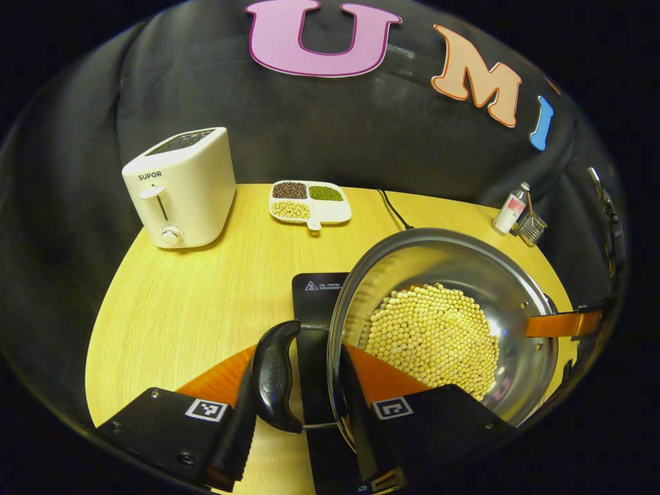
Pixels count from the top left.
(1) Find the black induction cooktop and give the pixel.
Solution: (x=315, y=292)
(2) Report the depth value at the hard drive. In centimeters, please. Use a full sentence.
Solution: I don't see any hard drive in this image.
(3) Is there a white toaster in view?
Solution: Yes.
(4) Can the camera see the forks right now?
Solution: No.
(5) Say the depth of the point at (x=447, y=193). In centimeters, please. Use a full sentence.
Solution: Measured from the camera, the point at (x=447, y=193) is 59 cm away.
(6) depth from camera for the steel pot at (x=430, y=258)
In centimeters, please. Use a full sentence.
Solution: Relative to the camera, the steel pot at (x=430, y=258) sits at a depth of 21 cm.
